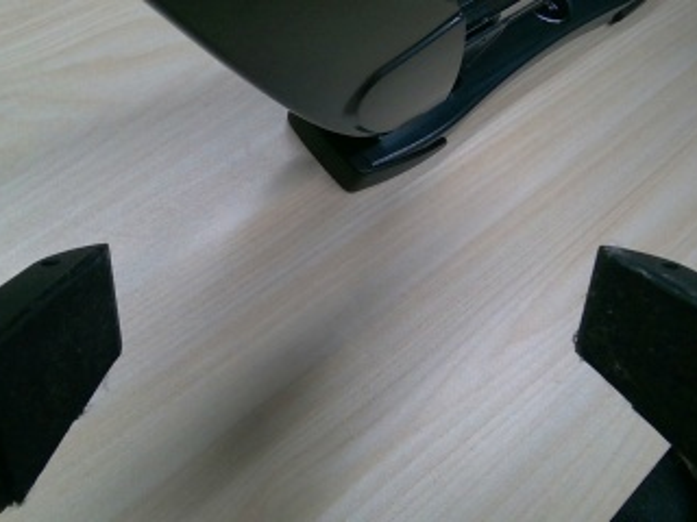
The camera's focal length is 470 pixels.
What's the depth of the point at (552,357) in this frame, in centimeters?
Estimated at 18.7 centimeters.

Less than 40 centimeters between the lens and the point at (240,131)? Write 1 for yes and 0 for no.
1

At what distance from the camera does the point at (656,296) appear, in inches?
Roughly 3.2 inches from the viewpoint.

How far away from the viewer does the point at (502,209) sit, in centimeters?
It's about 20.4 centimeters away.

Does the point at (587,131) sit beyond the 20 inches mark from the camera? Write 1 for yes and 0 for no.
0

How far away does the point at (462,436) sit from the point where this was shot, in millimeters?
The point at (462,436) sits about 169 millimeters away.

